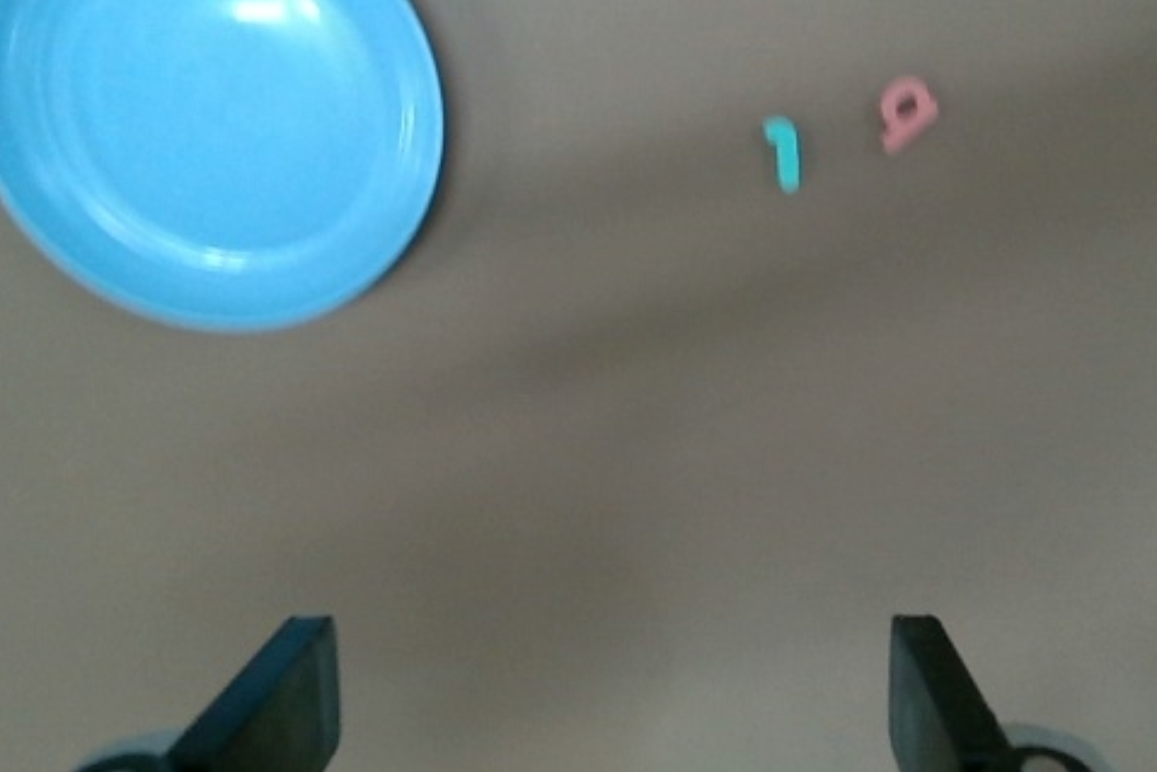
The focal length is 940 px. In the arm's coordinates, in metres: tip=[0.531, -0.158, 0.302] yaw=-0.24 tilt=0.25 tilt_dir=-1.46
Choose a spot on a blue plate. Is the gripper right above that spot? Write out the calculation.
Blue plate: at (202, 95)
Spot straight below the gripper: (597, 207)
Offset right in the image ≈ -0.174 m
Offset up in the image ≈ 0.060 m
Image right, in the arm's axes = (cos(yaw), sin(yaw)) = (cos(-0.24), sin(-0.24)) = (0.971, -0.238)
Image up, in the arm's axes = (-sin(yaw), cos(yaw)) = (0.238, 0.971)
Move = offset right · image right + offset up · image up = -0.174 · (0.971, -0.238) + 0.060 · (0.238, 0.971) = (-0.155, 0.100) m
Target = tip + move = (0.531, -0.158) + (-0.155, 0.100) = (0.376, -0.058) m
Distance to move = √((-0.155)² + 0.100²) = 0.184 m
Lined up (within 0.02 m)? 0.184 ≥ 0.02, so no
